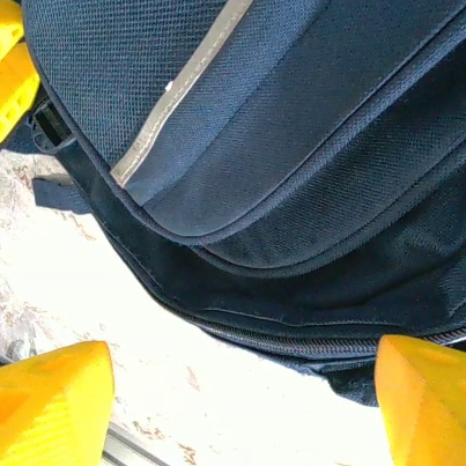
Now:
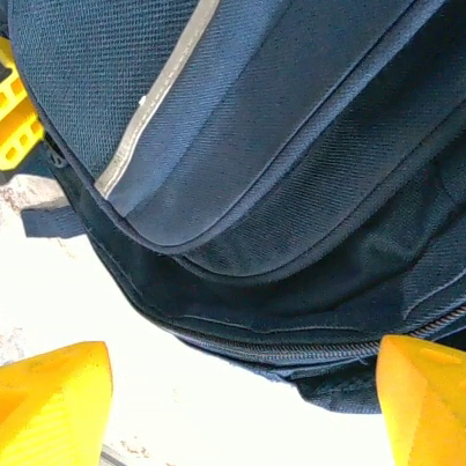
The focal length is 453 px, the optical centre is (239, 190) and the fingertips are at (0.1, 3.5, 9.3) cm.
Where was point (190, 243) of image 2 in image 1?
[212, 235]
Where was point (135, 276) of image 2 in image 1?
[153, 266]
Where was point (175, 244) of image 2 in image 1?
[195, 235]
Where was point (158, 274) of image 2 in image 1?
[178, 265]
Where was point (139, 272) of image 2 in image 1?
[157, 261]
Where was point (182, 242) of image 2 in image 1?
[203, 233]
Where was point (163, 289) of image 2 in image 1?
[183, 280]
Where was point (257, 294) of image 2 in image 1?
[283, 287]
